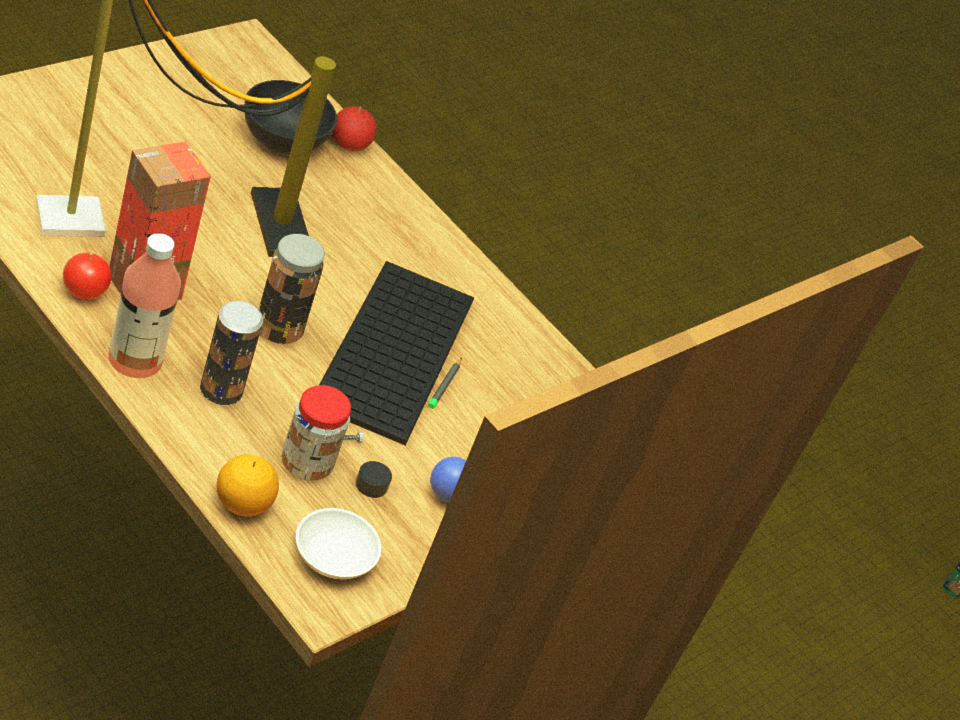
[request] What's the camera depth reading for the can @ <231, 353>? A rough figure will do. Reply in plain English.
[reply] 2.2 m, roughly.
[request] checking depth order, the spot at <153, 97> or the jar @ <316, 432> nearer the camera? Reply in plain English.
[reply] The jar @ <316, 432> is nearer the lens.
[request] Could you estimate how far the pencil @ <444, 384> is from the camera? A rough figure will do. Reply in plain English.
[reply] About 2.4 m from the camera.
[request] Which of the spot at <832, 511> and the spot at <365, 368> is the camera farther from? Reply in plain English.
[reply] It's the spot at <832, 511>.
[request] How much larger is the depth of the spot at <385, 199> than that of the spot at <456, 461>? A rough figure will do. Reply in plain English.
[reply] 0.4 m farther.
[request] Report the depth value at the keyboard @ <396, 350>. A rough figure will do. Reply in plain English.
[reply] Approximately 2.4 m.
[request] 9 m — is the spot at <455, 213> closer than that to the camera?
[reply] yes
